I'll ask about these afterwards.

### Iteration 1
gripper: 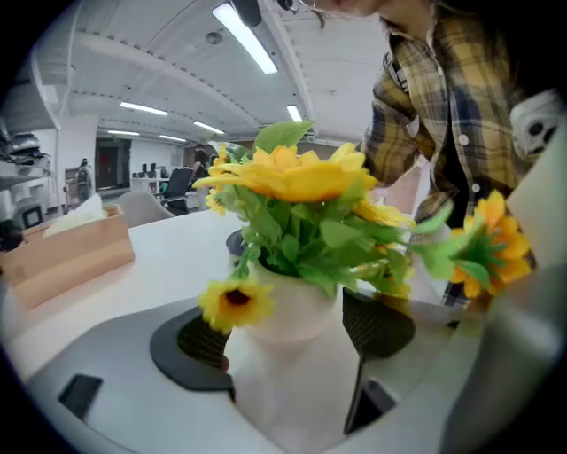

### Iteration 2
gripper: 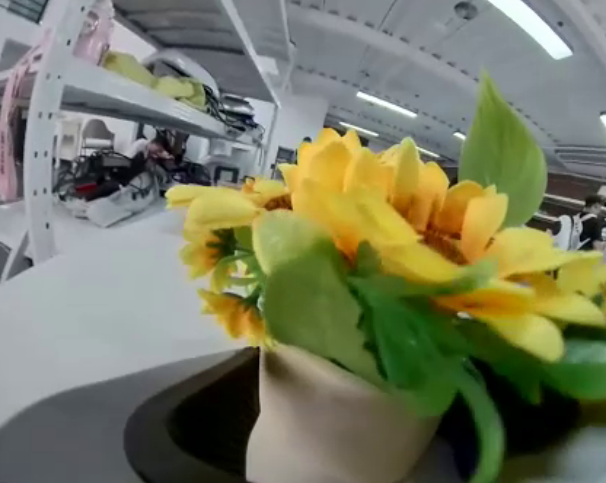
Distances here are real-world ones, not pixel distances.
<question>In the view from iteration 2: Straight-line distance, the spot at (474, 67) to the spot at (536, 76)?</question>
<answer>The 3D distance between the spot at (474, 67) and the spot at (536, 76) comes to 0.83 m.</answer>
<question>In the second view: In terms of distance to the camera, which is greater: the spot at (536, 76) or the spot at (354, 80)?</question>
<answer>Seen from the camera, of the spot at (536, 76) and the spot at (354, 80) the further one is the spot at (354, 80).</answer>
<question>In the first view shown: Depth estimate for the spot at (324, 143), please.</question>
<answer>By my estimate, the spot at (324, 143) is 4.05 m from the camera.</answer>
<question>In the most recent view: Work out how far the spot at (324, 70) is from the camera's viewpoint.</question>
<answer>The spot at (324, 70) appears at a camera distance of 3.75 m.</answer>
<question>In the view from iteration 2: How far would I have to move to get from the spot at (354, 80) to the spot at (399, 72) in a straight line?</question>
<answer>Taking depth into account, the spot at (354, 80) and the spot at (399, 72) are 1.16 m apart.</answer>
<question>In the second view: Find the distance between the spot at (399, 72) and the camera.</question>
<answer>The picture puts the spot at (399, 72) at a depth of 2.81 m.</answer>
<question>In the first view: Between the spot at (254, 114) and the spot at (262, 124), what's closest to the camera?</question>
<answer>Comparing the spot at (254, 114) with the spot at (262, 124), the nearer to the camera is the spot at (254, 114).</answer>
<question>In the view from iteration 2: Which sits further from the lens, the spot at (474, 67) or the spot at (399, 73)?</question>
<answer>Of the spot at (399, 73) and the spot at (474, 67), the more remote from the camera is the spot at (399, 73).</answer>
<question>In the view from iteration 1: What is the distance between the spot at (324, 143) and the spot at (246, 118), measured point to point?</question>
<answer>The Euclidean distance from the spot at (324, 143) to the spot at (246, 118) measures 2.63 m.</answer>
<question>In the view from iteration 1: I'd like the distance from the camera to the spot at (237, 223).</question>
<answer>Relative to the camera, the spot at (237, 223) sits at a depth of 0.42 m.</answer>
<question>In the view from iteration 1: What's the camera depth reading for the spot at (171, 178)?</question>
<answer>The camera is separated from the spot at (171, 178) by 1.39 m.</answer>
